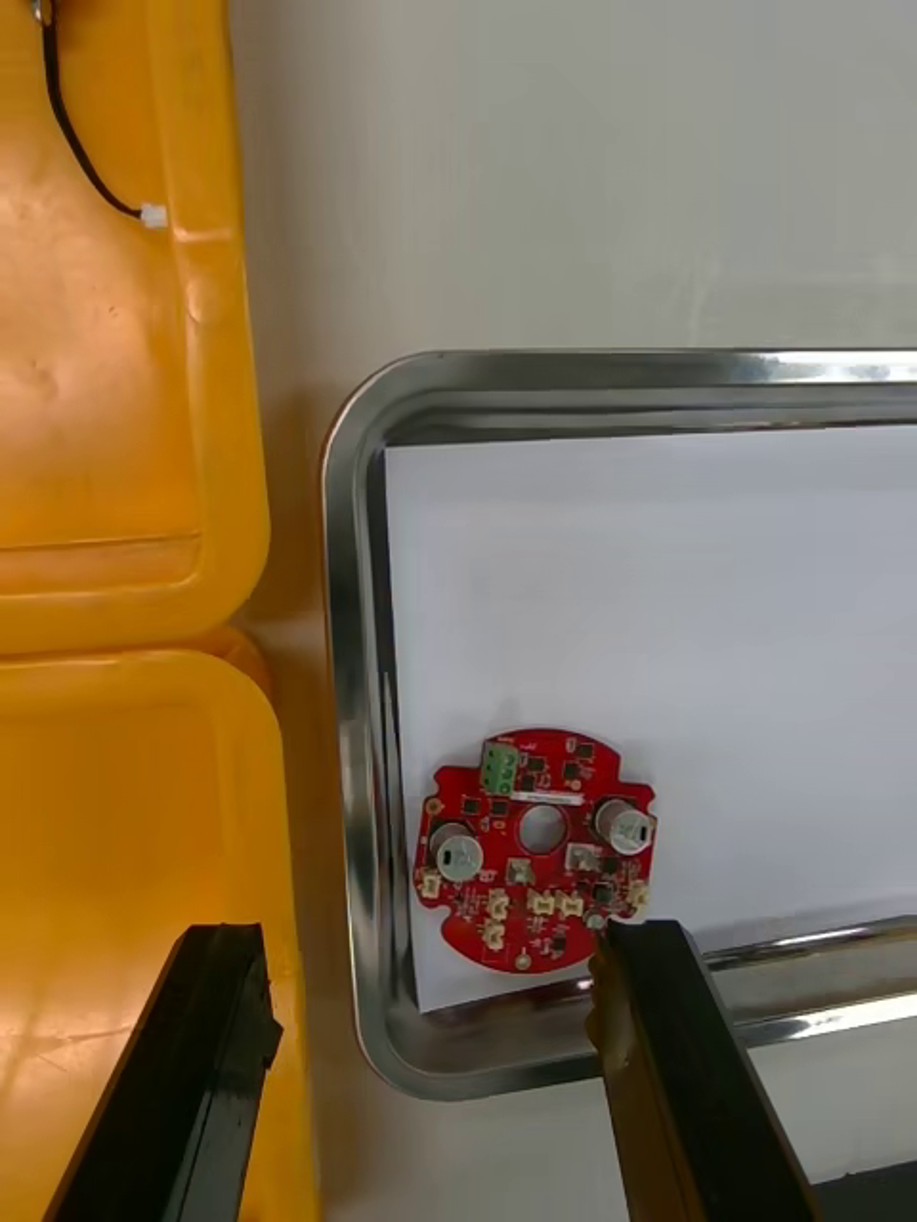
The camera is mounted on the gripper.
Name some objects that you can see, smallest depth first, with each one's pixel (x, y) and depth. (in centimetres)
- black cable: [48, 27]; 20.9 cm
- yellow plastic bin: [132, 495]; 23.8 cm
- yellow plastic bin: [142, 797]; 25.4 cm
- red circuit board: [530, 850]; 27.7 cm
- white paper sheet: [734, 615]; 28.5 cm
- silver metal tray: [860, 974]; 30.1 cm

